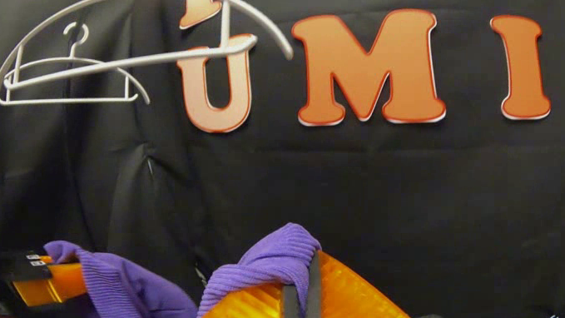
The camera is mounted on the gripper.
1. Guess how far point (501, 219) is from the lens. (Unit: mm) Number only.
550
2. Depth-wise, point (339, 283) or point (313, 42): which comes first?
point (339, 283)
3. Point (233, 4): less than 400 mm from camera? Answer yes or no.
yes
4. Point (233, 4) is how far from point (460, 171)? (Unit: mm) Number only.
665
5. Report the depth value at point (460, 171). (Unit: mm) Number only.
583
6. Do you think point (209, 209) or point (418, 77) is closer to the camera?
point (418, 77)
